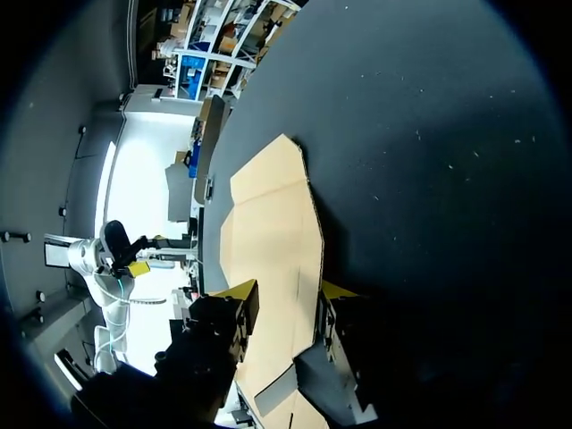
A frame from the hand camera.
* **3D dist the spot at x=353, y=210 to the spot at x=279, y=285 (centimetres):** 8.4
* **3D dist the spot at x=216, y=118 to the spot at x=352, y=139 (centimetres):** 224.3
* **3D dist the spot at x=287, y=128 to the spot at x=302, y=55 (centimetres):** 8.9
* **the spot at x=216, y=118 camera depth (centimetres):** 186.5
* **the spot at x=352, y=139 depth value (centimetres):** 9.2
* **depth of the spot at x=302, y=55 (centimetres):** 14.3
